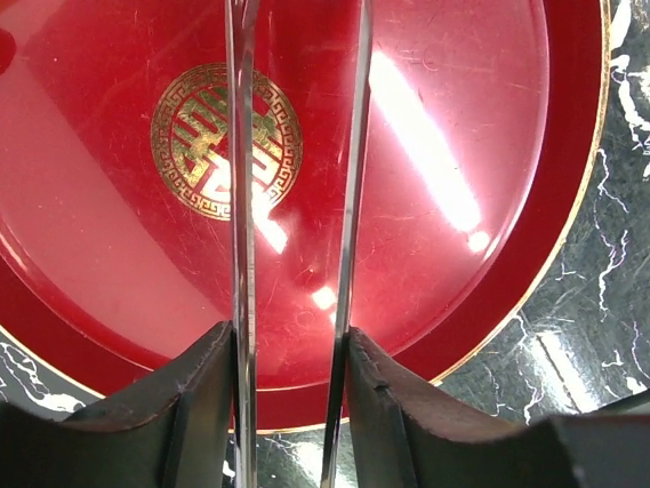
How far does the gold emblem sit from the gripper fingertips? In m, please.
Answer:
0.112 m.
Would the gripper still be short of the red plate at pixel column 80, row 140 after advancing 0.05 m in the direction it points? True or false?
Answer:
True.
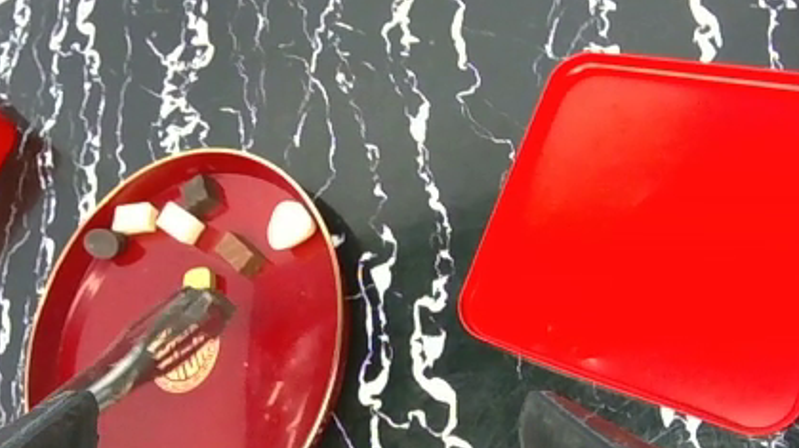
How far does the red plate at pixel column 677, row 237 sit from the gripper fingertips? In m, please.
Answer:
0.327 m.
